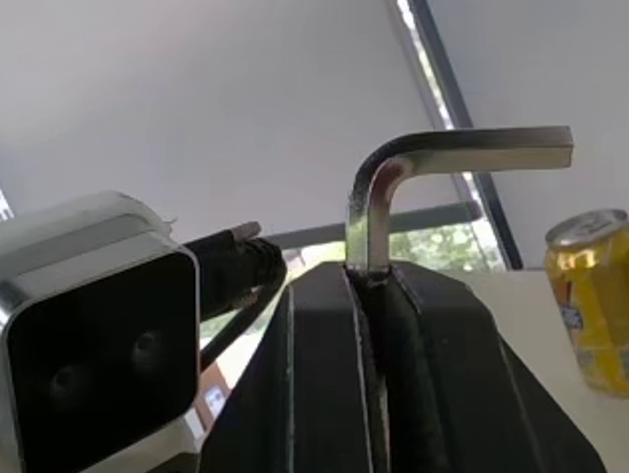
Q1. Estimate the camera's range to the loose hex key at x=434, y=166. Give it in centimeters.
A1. 10.3

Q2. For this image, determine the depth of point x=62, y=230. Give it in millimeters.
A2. 150

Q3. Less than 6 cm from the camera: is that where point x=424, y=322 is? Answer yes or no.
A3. no

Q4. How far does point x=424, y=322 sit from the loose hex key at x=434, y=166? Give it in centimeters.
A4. 3.1

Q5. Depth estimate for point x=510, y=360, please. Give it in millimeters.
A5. 74

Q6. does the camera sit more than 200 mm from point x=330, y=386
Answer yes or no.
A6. no

